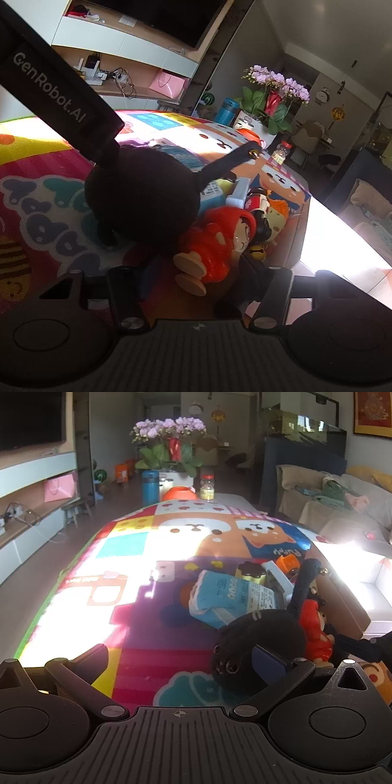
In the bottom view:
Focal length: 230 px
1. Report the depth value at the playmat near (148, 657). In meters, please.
0.223 m
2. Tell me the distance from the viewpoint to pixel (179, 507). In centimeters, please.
58.3 cm
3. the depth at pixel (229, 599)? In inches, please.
9.7 in
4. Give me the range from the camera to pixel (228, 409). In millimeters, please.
4332 mm
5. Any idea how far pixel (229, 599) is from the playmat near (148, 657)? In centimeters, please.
10.8 cm
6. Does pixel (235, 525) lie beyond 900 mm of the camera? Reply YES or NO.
NO
